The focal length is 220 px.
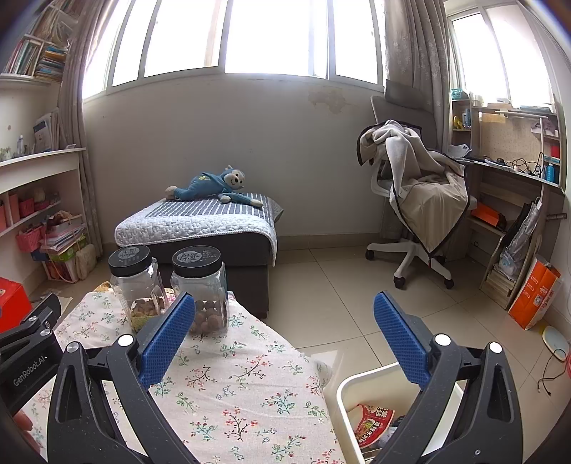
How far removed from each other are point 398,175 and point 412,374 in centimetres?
88.6

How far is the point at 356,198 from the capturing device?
1345 millimetres

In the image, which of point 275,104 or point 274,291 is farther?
point 275,104

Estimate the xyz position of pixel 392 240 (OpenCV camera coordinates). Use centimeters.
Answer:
(73.6, 5.0, 140.0)

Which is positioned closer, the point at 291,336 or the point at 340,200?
the point at 291,336

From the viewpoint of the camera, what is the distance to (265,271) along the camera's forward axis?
2.282 feet

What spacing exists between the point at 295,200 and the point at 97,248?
131.2 cm

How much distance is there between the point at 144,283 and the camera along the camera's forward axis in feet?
1.08

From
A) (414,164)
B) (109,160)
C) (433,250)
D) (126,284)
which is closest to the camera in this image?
(126,284)

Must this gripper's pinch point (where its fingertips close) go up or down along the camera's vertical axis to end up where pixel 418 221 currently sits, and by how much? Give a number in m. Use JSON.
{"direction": "up", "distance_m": 0.085}

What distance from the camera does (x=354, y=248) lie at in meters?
1.40

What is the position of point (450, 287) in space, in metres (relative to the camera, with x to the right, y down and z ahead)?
(0.884, 0.291, 0.917)

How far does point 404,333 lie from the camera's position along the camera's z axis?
0.243 ft

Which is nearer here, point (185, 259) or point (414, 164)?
point (185, 259)

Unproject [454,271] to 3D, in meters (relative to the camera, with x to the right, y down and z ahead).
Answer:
(1.067, 0.241, 1.080)

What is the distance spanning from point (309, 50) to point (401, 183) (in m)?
1.00

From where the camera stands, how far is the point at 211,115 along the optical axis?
3.345 feet

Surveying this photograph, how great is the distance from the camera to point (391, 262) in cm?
121.0

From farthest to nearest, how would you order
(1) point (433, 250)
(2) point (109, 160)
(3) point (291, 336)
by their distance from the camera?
(2) point (109, 160) > (1) point (433, 250) > (3) point (291, 336)

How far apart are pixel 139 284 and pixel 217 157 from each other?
37.05 inches

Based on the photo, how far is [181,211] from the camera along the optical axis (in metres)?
0.73

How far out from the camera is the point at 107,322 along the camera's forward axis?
0.35 meters

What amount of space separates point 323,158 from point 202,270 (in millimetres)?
1069

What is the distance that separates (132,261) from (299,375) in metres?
0.35

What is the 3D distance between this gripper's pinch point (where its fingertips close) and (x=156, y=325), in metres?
0.08

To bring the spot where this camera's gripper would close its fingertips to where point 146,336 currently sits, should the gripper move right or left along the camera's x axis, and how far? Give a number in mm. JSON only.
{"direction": "left", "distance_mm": 61}

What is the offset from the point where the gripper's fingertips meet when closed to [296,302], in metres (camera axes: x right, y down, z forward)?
(0.043, 0.252, 0.761)
